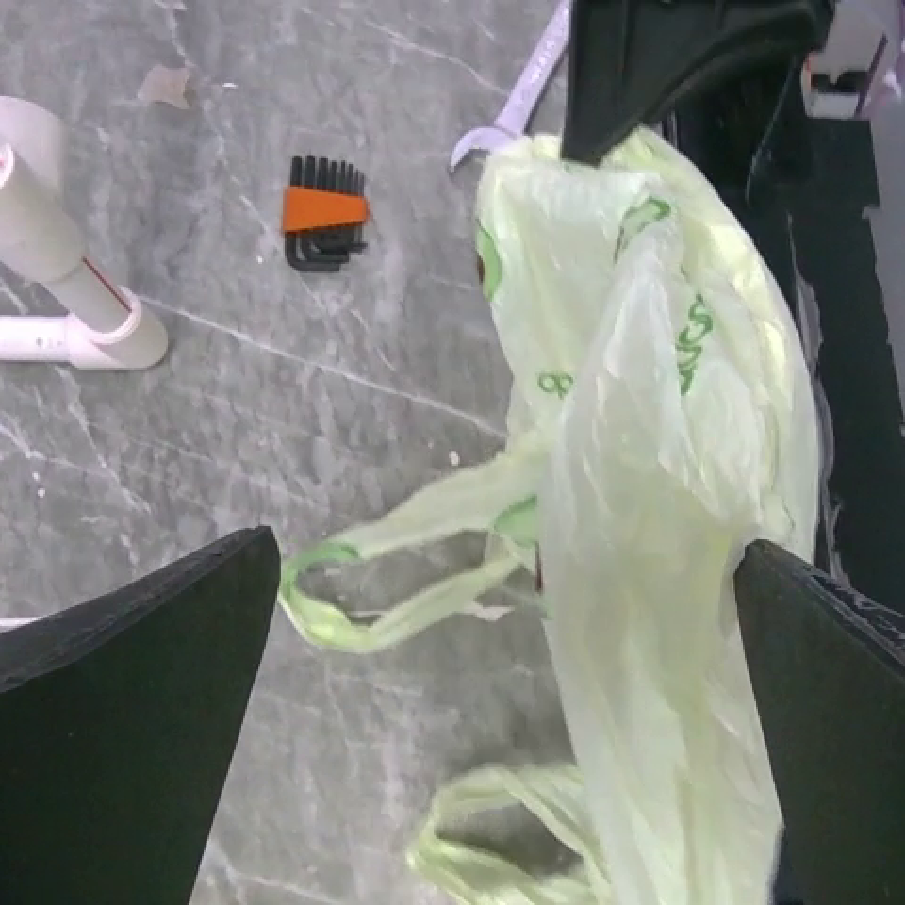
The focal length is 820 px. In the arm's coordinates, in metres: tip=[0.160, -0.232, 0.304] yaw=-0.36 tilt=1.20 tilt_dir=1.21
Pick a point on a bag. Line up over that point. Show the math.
Bag: at (653, 470)
Where the gripper would land: (524, 663)
Gap right in the picture ≈ 0.038 m
Gap up in the picture ≈ 0.038 m
Picture right, in the arm's axes = (cos(yaw), sin(yaw)) = (cos(-0.36), sin(-0.36)) = (0.936, -0.352)
Picture up, in the arm's axes = (-sin(yaw), cos(yaw)) = (0.352, 0.936)
Move = gap right * picture right + gap up * picture up = 0.038 * (0.936, -0.352) + 0.038 * (0.352, 0.936) = (0.049, 0.022) m
Target = tip + move = (0.160, -0.232) + (0.049, 0.022) = (0.209, -0.210) m
Length of the move = sqrt(0.049^2 + 0.022^2) = 0.054 m
Already lined up (within 0.02 m)? 0.054 >= 0.02, so no
